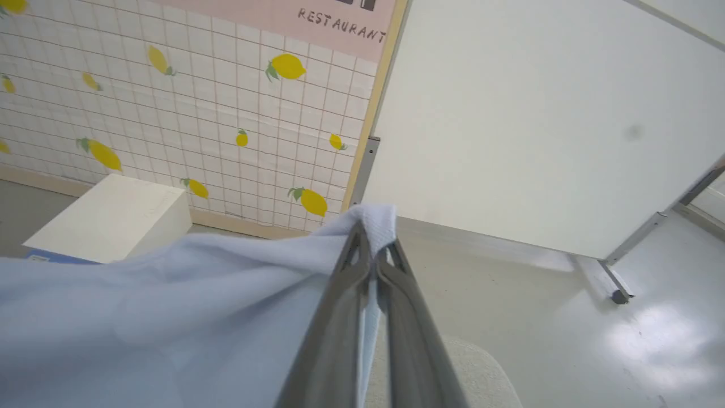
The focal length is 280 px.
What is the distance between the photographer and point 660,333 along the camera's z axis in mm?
1016

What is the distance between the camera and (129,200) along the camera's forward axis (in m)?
0.74

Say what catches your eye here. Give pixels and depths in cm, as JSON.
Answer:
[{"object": "plain white panel", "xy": [537, 113], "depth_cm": 80.3}]

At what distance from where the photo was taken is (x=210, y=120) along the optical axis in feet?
2.23

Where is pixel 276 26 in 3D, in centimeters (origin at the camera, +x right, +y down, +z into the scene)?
(-17.1, -35.1, 55.2)

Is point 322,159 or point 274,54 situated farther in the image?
point 322,159

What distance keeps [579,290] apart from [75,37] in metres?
1.76

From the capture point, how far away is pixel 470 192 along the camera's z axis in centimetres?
99.0

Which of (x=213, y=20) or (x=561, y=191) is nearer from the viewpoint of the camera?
(x=213, y=20)

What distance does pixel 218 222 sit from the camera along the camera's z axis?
898mm

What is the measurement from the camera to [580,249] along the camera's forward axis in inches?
44.95

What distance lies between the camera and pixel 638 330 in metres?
1.02

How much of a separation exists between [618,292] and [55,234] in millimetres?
1853

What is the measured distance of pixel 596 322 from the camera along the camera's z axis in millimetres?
1006

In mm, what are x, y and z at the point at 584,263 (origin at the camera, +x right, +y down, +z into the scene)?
(1011, 281, 1239)

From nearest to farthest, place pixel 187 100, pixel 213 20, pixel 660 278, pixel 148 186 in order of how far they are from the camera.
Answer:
pixel 213 20
pixel 187 100
pixel 148 186
pixel 660 278

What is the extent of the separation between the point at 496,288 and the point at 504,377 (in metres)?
0.67

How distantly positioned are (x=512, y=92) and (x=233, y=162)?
0.80 metres
